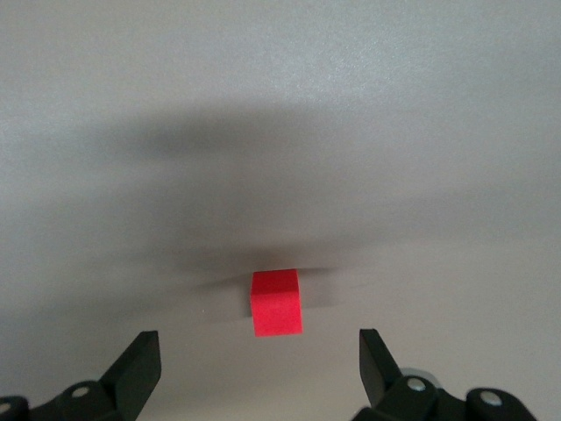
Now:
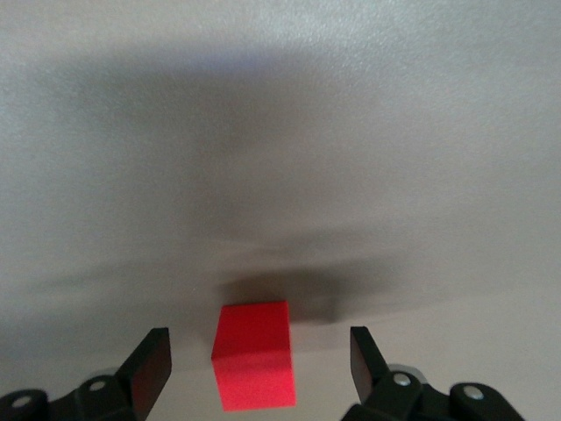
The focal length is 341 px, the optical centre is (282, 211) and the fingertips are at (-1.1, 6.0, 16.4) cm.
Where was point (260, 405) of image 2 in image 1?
[279, 332]
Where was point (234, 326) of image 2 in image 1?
[262, 281]
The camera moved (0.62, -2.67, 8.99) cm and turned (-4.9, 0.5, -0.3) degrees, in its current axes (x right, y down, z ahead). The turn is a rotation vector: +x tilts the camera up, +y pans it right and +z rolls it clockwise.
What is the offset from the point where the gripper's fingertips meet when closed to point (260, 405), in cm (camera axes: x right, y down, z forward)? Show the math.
In image 1: (279, 332)
Lens distortion: small
Without the rotation = (279, 332) rotated by (4.9, -0.5, 0.3) degrees = (276, 300)
Disparity in y = 300 - 405 = -105 px
Pixels from centre = 300 - 211 = 89 px
Depth = (focal length · move down - pixels from centre · move ahead) / disparity = (341 · (-2.67) - 89 · 8.99) / (-105) = (-910.47 - 800.11) / (-105) = -1710.58 / (-105) = 16.3 cm
Right of the camera = (x - centre x) · depth / focal length = (260 - 282) · 16.3 / 341 = -1.1 cm
Down from the camera = (y - centre y) · depth / focal length = (405 - 211) · 16.3 / 341 = 9.3 cm
Offset = (right, down, depth) - fingertips = (-1.1, 9.3, 16.3) - (-1.1, 6.0, 16.4) = (0.0, 3.3, -0.1) cm
Would the fingertips close on that exact spot? no
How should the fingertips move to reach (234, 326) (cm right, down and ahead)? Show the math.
In image 1: (262, 281)
Lens distortion: small
Without the rotation = (262, 281) rotated by (4.9, -0.5, 0.3) degrees = (259, 251)
Disparity in y = 251 - 326 = -75 px
Pixels from centre = 251 - 211 = 40 px
Depth = (focal length · move down - pixels from centre · move ahead) / disparity = (341 · (-2.67) - 40 · 8.99) / (-75) = (-910.47 - 359.6) / (-75) = -1270.07 / (-75) = 16.9 cm
Right of the camera = (x - centre x) · depth / focal length = (234 - 282) · 16.9 / 341 = -2.4 cm
Down from the camera = (y - centre y) · depth / focal length = (326 - 211) · 16.9 / 341 = 5.7 cm
Offset = (right, down, depth) - fingertips = (-2.4, 5.7, 16.9) - (-1.1, 6.0, 16.4) = (-1.3, -0.3, 0.5) cm
Would the fingertips close on that exact spot? maybe
